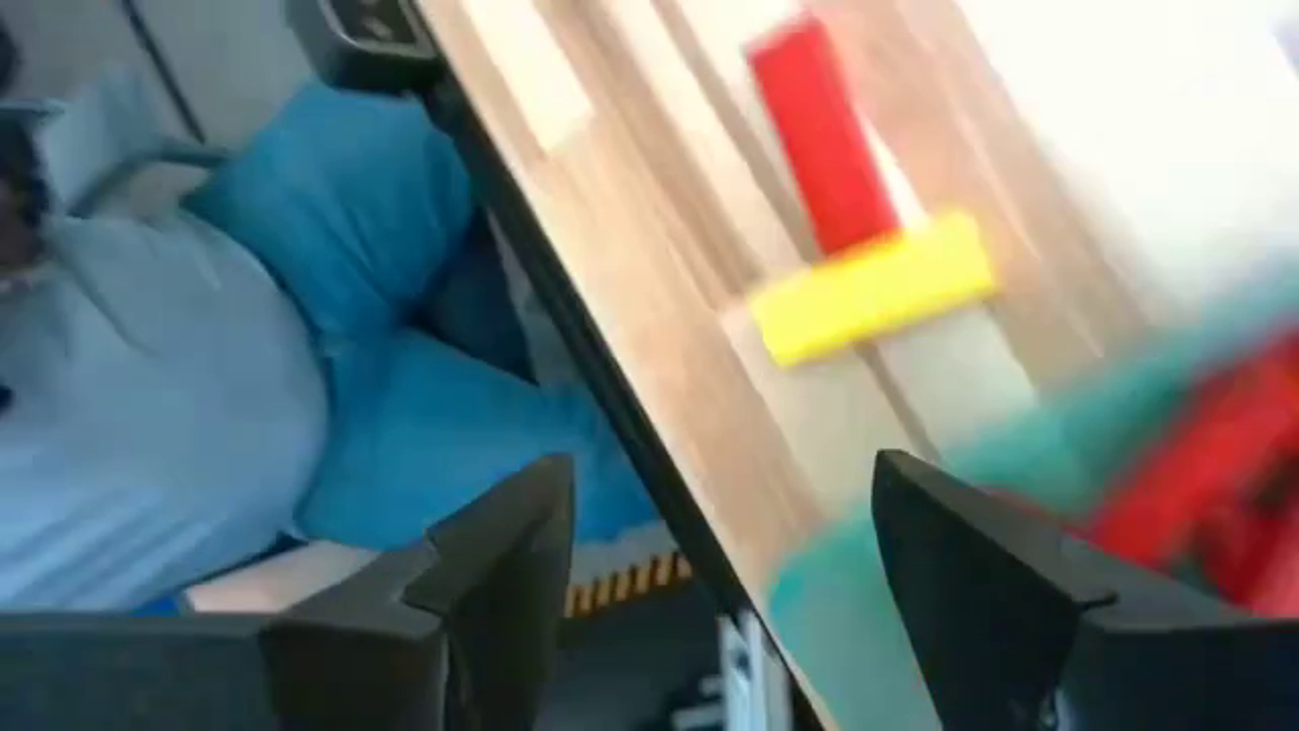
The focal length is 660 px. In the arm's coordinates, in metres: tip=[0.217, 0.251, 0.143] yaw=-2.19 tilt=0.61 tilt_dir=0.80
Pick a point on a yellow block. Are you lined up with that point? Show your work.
Yellow block: pixel (900, 281)
Where the gripper would land if lowered vertically: (929, 330)
Gap right in the image ≈ -0.007 m
Gap up in the image ≈ 0.017 m
Image right, in the arm's axes = (cos(yaw), sin(yaw)) = (cos(-2.19), sin(-2.19)) = (-0.580, -0.814)
Image up, in the arm's axes = (-sin(yaw), cos(yaw)) = (0.814, -0.580)
Move = gap right × image right + gap up × image up = -0.007 × (-0.580, -0.814) + 0.017 × (0.814, -0.580) = (0.018, -0.004) m
Goal = tip + move = (0.217, 0.251) + (0.018, -0.004) = (0.235, 0.247) m
Length of the move = √(0.018² + (-0.004)²) = 0.018 m
Lined up (within 0.02 m)? 0.018 < 0.02, so yes
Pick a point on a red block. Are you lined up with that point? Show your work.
Red block: pixel (796, 68)
Where the gripper would land if lowered vertically: (929, 330)
Gap right in the image ≈ -0.046 m
Gap up in the image ≈ 0.084 m
Image right, in the arm's axes = (cos(yaw), sin(yaw)) = (cos(-2.19), sin(-2.19)) = (-0.580, -0.814)
Image up, in the arm's axes = (-sin(yaw), cos(yaw)) = (0.814, -0.580)
Move = gap right × image right + gap up × image up = -0.046 × (-0.580, -0.814) + 0.084 × (0.814, -0.580) = (0.095, -0.011) m
Goal = tip + move = (0.217, 0.251) + (0.095, -0.011) = (0.312, 0.240) m
Length of the move = √(0.095² + (-0.011)²) = 0.096 m
Lined up (within 0.02 m)? 0.096 ≥ 0.02, so no
